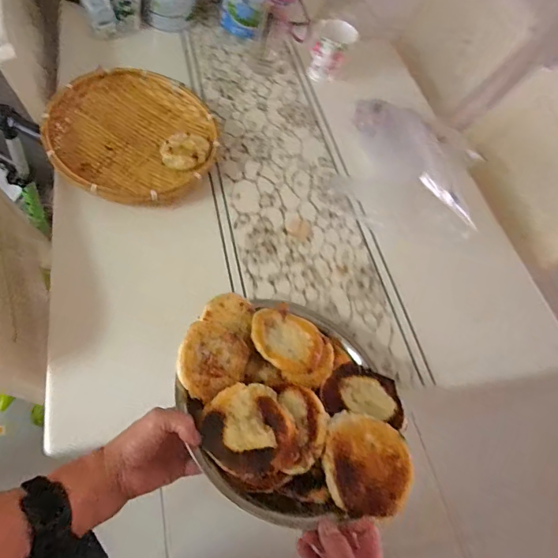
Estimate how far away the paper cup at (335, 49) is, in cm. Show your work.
Opposite edges: (347, 22), (308, 76)
Actual size ≈ 13.8 cm
Size in the image = sqrt((347 - 308)^2 + (76 - 22)^2) = 67 px
Focal length ≈ 440 px
Distance from the camera = focal length * actual size / size in the image = 440 * 13.8 / 67 = 90.6 cm
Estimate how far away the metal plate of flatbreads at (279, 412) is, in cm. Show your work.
Opposite edges: (177, 407), (403, 409)
Actual size ≈ 26.9 cm
Size in the image = sqrt((403 - 177)^2 + (409 - 407)^2) = 226 px
Distance from the camera = focal length * actual size / size in the image = 440 * 26.9 / 226 = 52.4 cm
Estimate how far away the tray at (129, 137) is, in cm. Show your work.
Opposite edges: (40, 135), (219, 135)
Actual size ≈ 31.4 cm
Size in the image = 219 - 40 = 179 px
Distance from the camera = focal length * actual size / size in the image = 440 * 31.4 / 179 = 77.2 cm
